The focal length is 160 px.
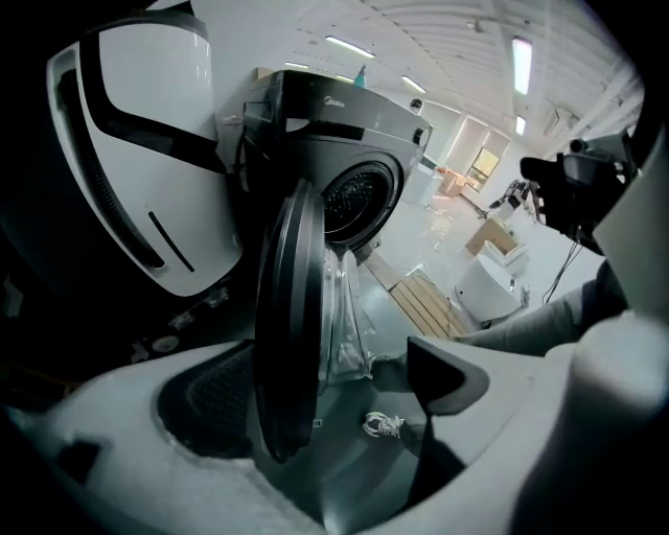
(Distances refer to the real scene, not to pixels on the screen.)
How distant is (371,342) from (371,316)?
0.148 m

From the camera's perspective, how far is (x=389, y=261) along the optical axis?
1574mm

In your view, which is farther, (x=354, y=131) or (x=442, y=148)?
(x=442, y=148)

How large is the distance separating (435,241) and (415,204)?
43.46 inches

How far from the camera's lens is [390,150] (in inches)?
16.46

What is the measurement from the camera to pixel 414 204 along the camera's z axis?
2757 mm

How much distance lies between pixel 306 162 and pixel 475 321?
1.994m

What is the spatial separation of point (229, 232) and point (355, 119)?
0.533 metres

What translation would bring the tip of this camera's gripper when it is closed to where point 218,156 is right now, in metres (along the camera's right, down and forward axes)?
(-0.332, -0.356, 0.225)

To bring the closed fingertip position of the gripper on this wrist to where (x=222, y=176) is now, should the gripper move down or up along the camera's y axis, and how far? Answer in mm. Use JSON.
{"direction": "up", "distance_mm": 313}

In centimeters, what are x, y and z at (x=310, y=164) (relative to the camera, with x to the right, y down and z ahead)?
(-5.5, -23.5, 33.9)

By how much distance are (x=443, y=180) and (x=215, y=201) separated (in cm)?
510.8

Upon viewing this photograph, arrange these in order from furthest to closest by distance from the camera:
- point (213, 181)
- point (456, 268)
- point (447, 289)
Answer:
1. point (456, 268)
2. point (447, 289)
3. point (213, 181)

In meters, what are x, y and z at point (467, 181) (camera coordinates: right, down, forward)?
(4.418, -2.709, 3.936)

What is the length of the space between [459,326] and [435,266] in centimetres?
78.5

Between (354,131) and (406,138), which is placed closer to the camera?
(354,131)

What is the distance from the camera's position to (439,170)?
3536 millimetres

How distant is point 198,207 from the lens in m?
0.345

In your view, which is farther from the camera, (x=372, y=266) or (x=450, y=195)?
(x=450, y=195)

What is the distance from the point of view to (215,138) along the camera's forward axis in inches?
11.76

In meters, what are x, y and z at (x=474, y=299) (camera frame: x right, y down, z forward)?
(1.425, 0.371, 1.276)

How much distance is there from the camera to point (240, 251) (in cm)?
60.4

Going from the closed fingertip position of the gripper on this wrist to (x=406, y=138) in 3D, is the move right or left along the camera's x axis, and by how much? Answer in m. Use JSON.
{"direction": "right", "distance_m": 0.224}

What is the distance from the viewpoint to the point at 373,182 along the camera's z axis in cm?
58.3

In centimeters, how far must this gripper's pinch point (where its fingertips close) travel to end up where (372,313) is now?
80.9

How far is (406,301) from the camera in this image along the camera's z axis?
107.2cm

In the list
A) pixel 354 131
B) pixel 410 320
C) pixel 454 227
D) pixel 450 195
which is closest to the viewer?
pixel 354 131
